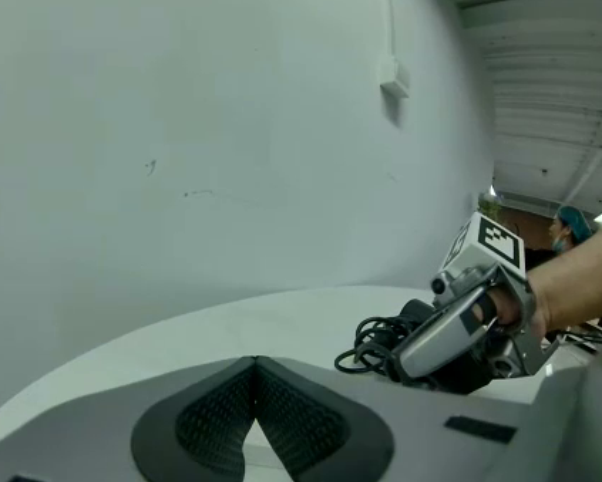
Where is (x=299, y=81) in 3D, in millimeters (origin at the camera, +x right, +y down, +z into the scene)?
(10, -302, 364)

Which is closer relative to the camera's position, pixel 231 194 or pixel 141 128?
pixel 141 128

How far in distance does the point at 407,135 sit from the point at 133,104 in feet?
2.305

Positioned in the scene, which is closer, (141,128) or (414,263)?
(141,128)

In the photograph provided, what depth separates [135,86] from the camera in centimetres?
20.6

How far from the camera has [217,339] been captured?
0.833ft

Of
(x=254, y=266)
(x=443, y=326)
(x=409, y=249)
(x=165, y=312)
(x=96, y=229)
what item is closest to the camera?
(x=443, y=326)

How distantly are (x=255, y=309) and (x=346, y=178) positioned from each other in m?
0.347

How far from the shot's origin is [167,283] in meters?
0.299

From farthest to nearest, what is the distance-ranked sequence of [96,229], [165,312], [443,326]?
[165,312] > [96,229] > [443,326]

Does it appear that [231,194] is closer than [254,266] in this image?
Yes

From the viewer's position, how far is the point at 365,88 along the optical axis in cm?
47.2

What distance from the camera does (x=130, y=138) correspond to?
0.221 m

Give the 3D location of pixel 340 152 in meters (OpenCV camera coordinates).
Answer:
(0.091, -0.193, 0.465)

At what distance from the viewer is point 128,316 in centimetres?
26.6

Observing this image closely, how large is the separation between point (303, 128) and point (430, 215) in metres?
0.699

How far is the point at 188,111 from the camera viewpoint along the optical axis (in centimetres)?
26.2

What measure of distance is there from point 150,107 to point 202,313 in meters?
0.327

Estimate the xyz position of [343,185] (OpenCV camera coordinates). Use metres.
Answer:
(0.099, -0.126, 0.492)

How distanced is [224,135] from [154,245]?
204 mm

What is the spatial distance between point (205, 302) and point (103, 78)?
394 mm

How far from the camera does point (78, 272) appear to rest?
0.675 feet

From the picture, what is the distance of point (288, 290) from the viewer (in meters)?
0.469
